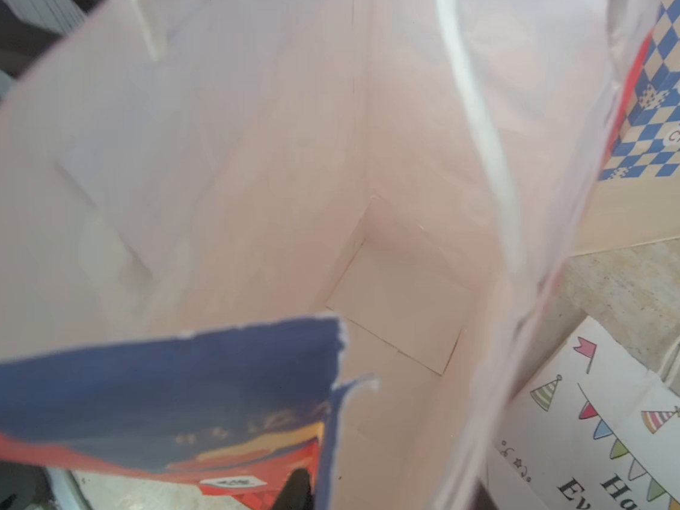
**Compared with the point at (658, 57), is the point at (625, 400) farther from the camera? Write 1 for yes and 0 for no.**
1

**Let me know the depth of the point at (204, 497). (Unit: cm)**
28.0 cm

**ok so the point at (625, 298) and the point at (651, 115), which one is further away from the camera in this shot**
the point at (625, 298)

